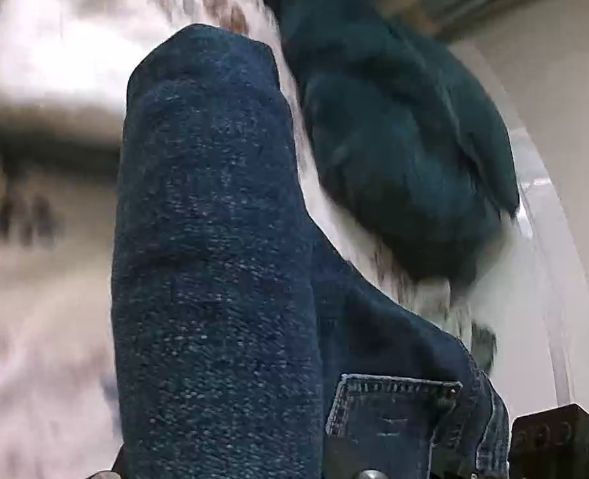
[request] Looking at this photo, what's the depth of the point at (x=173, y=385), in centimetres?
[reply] 6.6 centimetres or so.
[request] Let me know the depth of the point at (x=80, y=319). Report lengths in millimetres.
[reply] About 319 millimetres from the camera.
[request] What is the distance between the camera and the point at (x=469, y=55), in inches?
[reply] I'd say 55.2 inches.
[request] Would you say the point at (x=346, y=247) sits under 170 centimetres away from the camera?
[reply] Yes
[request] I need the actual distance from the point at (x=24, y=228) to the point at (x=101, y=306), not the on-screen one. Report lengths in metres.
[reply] Around 0.106 metres.
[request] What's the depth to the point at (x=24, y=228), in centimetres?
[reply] About 30.4 centimetres.
